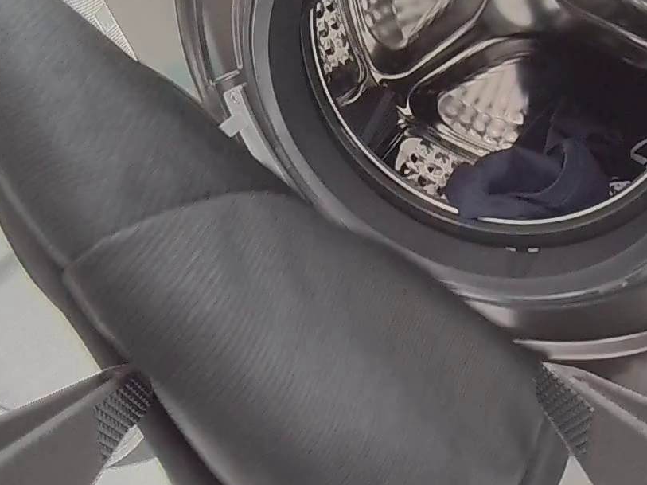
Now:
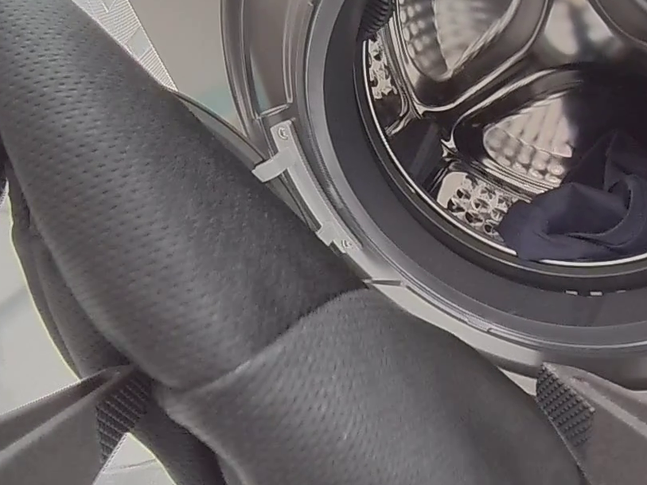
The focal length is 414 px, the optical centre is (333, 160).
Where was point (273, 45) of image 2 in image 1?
[223, 15]
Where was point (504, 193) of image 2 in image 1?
[457, 157]
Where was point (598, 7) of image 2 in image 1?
out of view
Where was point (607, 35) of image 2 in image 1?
[555, 6]
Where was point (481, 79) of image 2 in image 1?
[435, 47]
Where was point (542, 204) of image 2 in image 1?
[484, 165]
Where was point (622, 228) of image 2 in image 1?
[557, 188]
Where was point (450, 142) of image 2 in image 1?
[406, 109]
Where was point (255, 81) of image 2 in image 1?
[209, 50]
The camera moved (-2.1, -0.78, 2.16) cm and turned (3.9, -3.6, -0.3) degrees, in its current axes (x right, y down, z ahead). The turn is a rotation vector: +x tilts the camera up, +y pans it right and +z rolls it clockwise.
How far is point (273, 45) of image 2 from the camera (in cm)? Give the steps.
In image 1: (223, 15)
Lens distortion: too large to triangulate
Depth by eye ≈ 29.5 cm
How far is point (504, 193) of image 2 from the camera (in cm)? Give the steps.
In image 1: (457, 157)
Lens distortion: too large to triangulate
Depth by eye ≈ 54.9 cm
